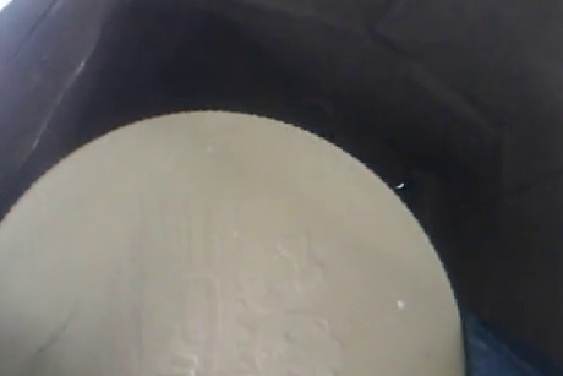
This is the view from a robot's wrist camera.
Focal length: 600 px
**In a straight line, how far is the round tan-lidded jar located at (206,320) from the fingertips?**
0.5 in

